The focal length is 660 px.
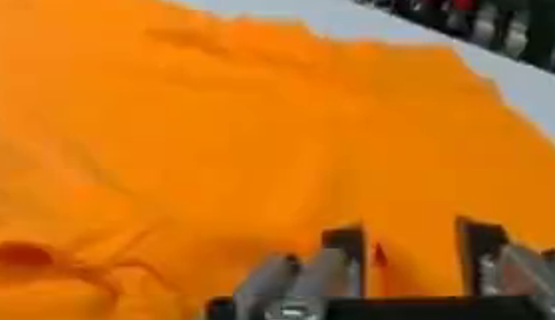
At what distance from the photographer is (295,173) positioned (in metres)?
0.352

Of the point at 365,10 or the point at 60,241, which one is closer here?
the point at 60,241

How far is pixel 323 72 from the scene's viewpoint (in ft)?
1.494

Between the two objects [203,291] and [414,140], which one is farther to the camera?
[414,140]

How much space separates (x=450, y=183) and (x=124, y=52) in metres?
0.213

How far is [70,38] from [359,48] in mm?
199

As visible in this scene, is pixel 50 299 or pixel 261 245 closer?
pixel 50 299

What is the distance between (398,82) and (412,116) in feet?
0.156

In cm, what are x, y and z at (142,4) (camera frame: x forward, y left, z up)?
(47.5, 9.2, 10.9)

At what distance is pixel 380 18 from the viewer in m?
0.563

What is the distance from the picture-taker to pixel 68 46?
0.413m

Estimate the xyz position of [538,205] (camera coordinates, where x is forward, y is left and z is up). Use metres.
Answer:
(0.367, -0.151, -0.027)

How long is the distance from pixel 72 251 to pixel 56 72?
0.145 m

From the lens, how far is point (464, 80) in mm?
490

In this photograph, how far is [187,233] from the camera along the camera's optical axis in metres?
0.298

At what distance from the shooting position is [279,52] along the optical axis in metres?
0.465

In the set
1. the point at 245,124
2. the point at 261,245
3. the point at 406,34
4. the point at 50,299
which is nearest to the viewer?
the point at 50,299

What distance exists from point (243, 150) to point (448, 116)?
0.155m

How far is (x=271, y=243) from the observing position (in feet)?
0.995

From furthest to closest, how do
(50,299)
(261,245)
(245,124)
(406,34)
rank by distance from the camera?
(406,34) > (245,124) > (261,245) > (50,299)

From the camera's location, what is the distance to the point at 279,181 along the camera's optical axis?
0.342m

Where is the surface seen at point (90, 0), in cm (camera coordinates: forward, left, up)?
(46.8, 12.5, 10.9)

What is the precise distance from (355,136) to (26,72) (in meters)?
0.183
